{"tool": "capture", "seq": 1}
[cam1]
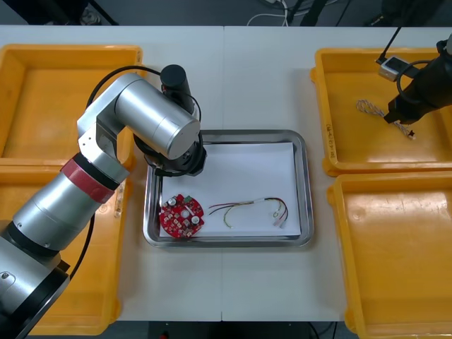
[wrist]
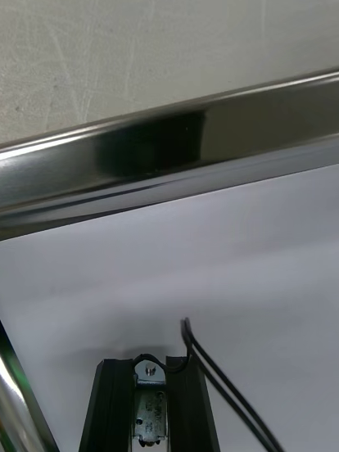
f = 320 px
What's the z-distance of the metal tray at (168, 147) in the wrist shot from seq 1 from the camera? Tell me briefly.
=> About 5.8 cm from the camera.
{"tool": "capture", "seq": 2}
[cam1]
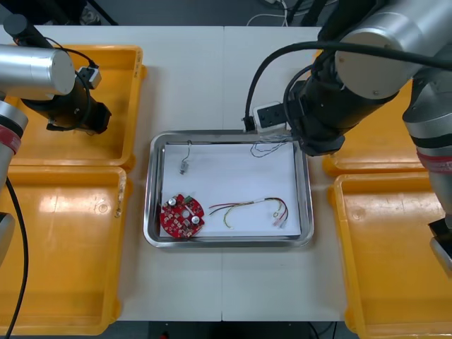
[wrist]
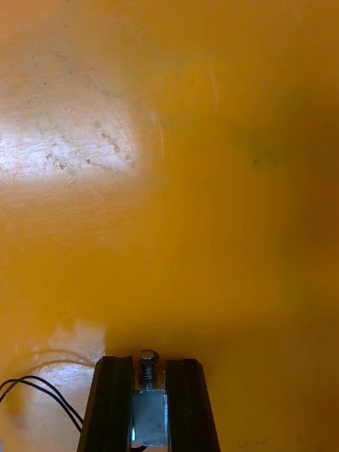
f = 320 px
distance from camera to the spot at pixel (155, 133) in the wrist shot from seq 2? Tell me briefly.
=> Around 8.5 cm.
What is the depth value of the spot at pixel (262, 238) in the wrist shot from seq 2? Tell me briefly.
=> 9.3 cm from the camera.
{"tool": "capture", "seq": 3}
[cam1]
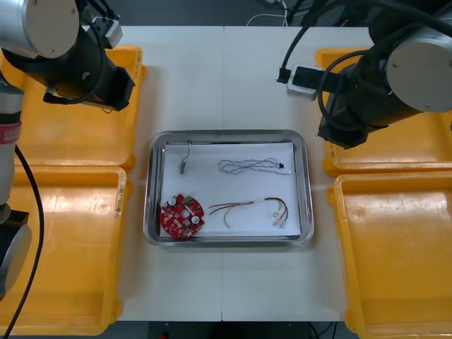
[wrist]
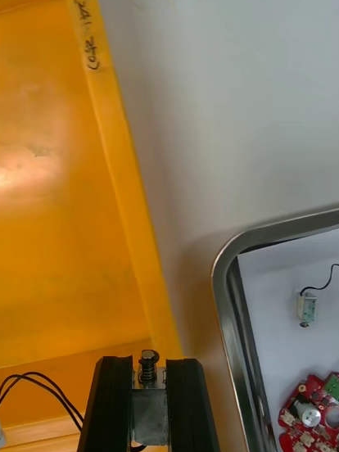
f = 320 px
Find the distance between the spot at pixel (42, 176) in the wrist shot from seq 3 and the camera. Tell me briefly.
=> Approximately 24.0 cm.
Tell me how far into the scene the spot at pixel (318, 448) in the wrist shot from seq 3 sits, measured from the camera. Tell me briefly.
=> 28.2 cm from the camera.
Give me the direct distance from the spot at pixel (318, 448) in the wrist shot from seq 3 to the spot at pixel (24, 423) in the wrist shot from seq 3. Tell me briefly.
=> My estimate is 24.0 cm.
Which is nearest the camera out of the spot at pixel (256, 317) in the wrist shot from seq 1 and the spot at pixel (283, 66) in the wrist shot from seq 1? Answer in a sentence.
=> It looks like the spot at pixel (283, 66) in the wrist shot from seq 1 is nearer.
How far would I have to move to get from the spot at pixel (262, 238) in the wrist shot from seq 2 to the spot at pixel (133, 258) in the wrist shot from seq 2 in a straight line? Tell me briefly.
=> Somewhere around 3.7 cm.
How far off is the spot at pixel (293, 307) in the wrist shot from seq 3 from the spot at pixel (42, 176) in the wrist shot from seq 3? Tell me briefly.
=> Somewhere around 22.7 cm.
